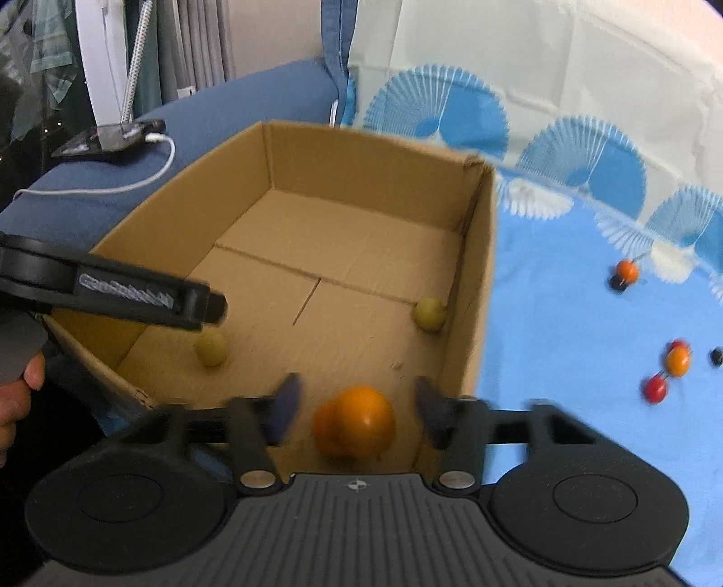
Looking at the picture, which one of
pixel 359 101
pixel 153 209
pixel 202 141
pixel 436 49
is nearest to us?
pixel 153 209

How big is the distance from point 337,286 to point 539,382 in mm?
223

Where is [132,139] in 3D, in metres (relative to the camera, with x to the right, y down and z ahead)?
(-0.227, -0.164, 0.253)

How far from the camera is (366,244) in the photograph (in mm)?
375

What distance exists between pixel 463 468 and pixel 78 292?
0.128m

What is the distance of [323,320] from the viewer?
30.6 cm

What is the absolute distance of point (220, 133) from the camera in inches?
13.66

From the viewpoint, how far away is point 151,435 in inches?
2.90

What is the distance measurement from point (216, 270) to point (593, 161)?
0.631 m

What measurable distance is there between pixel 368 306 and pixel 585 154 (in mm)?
506

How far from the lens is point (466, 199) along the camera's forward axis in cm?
35.5

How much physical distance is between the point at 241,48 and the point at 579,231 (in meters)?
1.015

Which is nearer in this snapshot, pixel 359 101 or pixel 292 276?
pixel 292 276

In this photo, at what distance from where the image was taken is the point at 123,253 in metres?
0.236

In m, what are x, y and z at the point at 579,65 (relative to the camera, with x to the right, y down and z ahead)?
(0.383, -0.411, 0.380)

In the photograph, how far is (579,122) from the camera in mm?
437

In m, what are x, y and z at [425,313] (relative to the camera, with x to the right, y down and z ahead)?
(0.058, 0.009, 0.287)

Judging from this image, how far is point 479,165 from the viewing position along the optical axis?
32.1 centimetres

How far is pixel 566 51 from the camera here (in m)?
0.376

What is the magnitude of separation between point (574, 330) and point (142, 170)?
0.492 metres

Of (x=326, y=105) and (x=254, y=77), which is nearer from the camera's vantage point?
(x=254, y=77)

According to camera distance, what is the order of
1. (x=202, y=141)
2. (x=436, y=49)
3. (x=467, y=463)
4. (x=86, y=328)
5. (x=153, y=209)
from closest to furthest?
1. (x=467, y=463)
2. (x=86, y=328)
3. (x=153, y=209)
4. (x=202, y=141)
5. (x=436, y=49)
